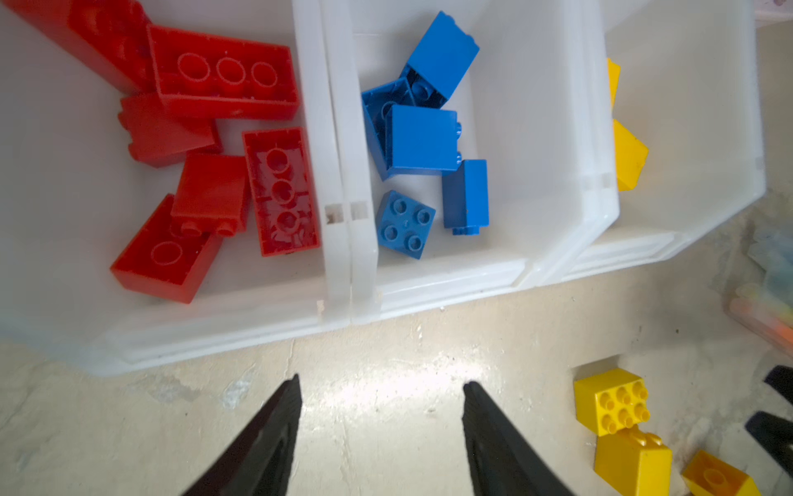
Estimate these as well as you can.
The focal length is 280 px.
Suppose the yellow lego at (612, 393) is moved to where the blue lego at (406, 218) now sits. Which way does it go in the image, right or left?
Left.
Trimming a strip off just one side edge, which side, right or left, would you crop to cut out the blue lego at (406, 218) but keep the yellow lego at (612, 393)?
Left.
